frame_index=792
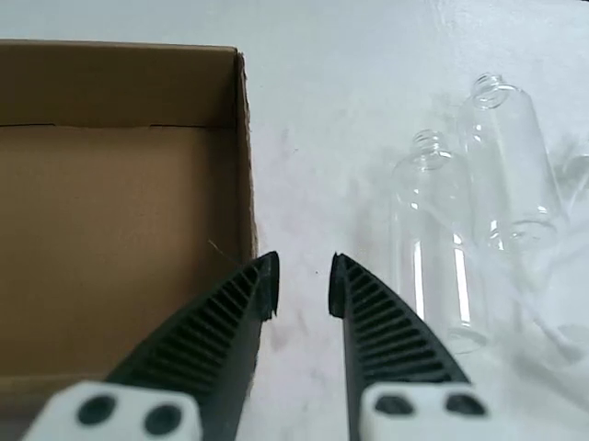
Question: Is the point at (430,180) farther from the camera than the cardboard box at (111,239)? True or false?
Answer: True

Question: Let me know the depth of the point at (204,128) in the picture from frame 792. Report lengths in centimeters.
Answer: Approximately 26.0 centimeters

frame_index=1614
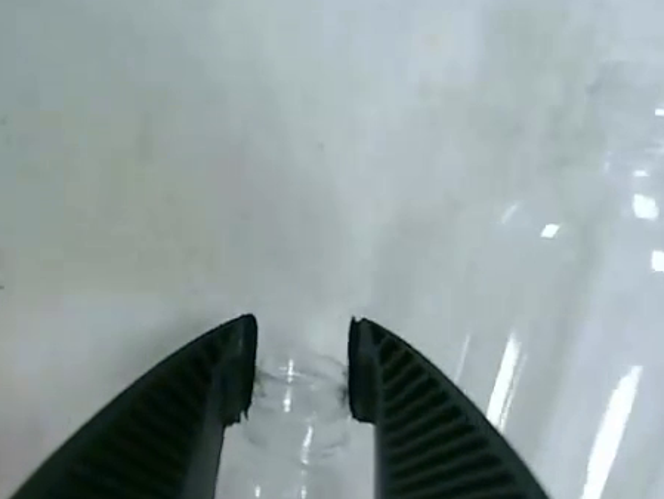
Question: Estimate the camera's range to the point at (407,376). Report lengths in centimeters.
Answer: Approximately 11.9 centimeters

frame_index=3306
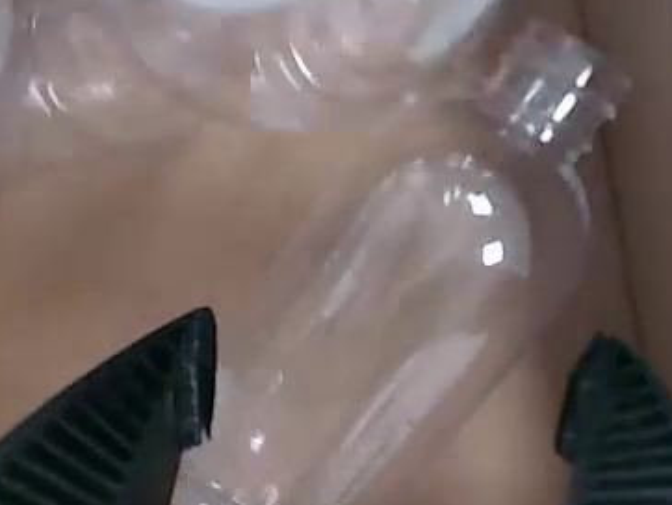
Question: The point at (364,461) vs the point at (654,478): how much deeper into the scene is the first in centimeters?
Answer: Approximately 7.4 centimeters

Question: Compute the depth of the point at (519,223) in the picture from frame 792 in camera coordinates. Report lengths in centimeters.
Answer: Approximately 25.2 centimeters

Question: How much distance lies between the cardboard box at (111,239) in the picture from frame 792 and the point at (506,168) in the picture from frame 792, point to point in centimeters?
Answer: Approximately 24.7 centimeters

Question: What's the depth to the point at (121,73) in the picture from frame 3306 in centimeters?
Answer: Approximately 16.9 centimeters

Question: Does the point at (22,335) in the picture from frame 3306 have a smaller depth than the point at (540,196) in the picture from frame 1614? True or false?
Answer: False

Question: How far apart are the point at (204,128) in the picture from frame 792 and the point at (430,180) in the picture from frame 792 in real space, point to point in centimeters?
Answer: Approximately 14.6 centimeters

